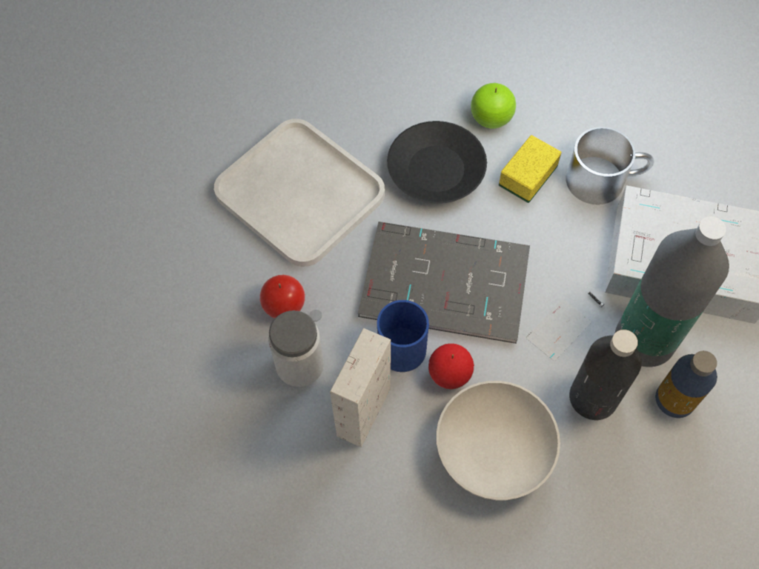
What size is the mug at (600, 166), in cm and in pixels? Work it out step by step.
Actual size ≈ 11.8 cm
Endpoints: (573, 194), (629, 138)
Size in pixels = √((629 - 573)² + (194 - 138)²) = 79 px
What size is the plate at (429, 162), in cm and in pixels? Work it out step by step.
Actual size ≈ 15.6 cm
Endpoints: (387, 162), (486, 162)
Size in pixels = 486 - 387 = 99 px
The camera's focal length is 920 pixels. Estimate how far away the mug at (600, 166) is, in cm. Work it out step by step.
Distance from the camera = focal length · actual size / size in pixels = 920 · 11.8 / 79 = 137.4 cm
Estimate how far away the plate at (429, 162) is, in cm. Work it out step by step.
Distance from the camera = focal length · actual size / size in pixels = 920 · 15.6 / 99 = 145.0 cm
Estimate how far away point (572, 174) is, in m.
1.42
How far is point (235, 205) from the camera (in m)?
1.44
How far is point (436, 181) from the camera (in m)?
1.45
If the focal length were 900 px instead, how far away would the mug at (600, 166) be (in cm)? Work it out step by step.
Distance from the camera = focal length · actual size / size in pixels = 900 · 11.8 / 79 = 134.4 cm
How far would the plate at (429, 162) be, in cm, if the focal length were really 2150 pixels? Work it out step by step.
Distance from the camera = focal length · actual size / size in pixels = 2150 · 15.6 / 99 = 338.8 cm
